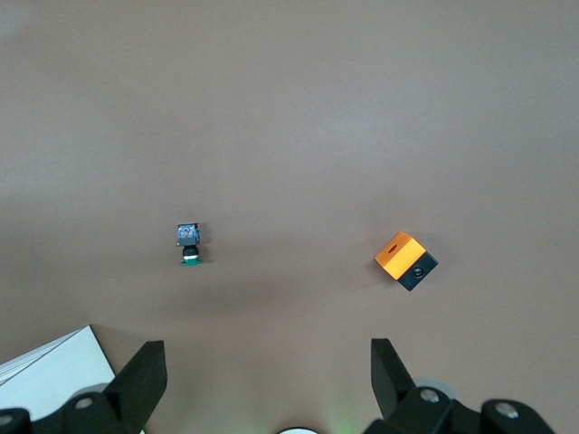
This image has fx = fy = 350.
The range from the camera to the orange block is 59.0 centimetres.
For the orange block, the width is 7.1 centimetres.
